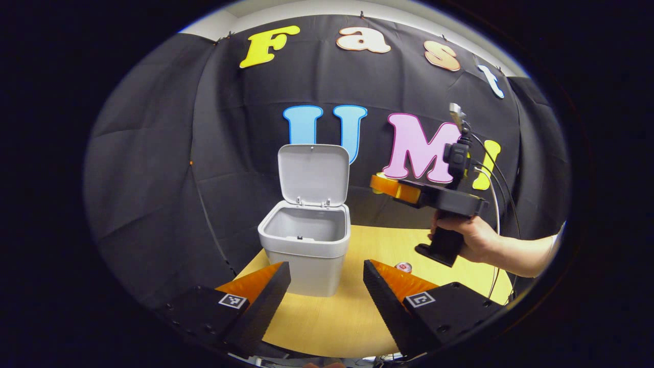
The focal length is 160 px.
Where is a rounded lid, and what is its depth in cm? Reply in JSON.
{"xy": [314, 164], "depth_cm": 43.0}
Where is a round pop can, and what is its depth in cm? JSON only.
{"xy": [405, 266], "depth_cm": 42.7}
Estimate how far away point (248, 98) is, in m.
0.557
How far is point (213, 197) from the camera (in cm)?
66.0
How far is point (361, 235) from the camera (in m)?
0.757
